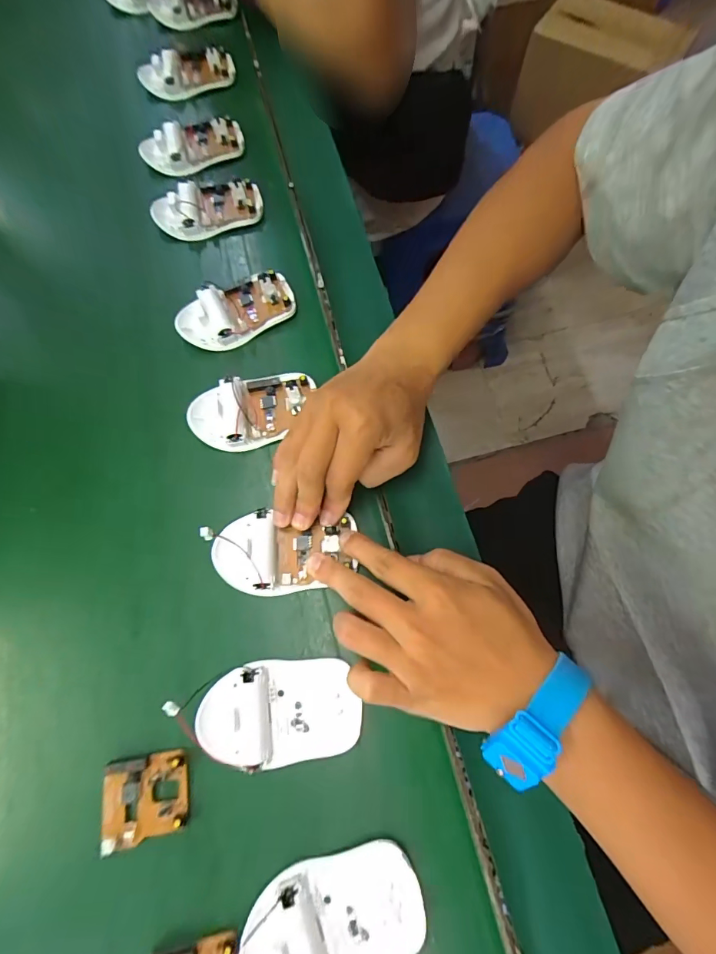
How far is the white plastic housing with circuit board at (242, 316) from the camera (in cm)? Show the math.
Opposite edges: (175, 330), (293, 291)
Actual span ~ 10.4 cm
Span in the image = sqrt((293 - 175)**2 + (330 - 291)**2) = 124 px
Focal length ~ 440 px
Distance = focal length * actual span / span in the image = 440 * 10.4 / 124 = 36.9 cm
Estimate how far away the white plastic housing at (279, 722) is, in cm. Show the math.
Opposite edges: (194, 718), (363, 709)
Actual span ~ 10.3 cm
Span in the image = sqrt((363 - 194)**2 + (718 - 709)**2) = 169 px
Distance = focal length * actual span / span in the image = 440 * 10.3 / 169 = 26.8 cm
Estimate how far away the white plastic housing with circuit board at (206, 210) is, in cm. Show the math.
Opposite edges: (149, 212), (263, 210)
Actual span ~ 10.5 cm
Span in the image = sqrt((263 - 149)**2 + (212 - 210)**2) = 114 px
Distance = focal length * actual span / span in the image = 440 * 10.5 / 114 = 40.5 cm
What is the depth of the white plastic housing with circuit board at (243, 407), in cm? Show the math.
Opposite edges: (186, 414), (304, 403)
Actual span ~ 9.1 cm
Span in the image = sqrt((304 - 186)**2 + (414 - 403)**2) = 119 px
Distance = focal length * actual span / span in the image = 440 * 9.1 / 119 = 33.6 cm
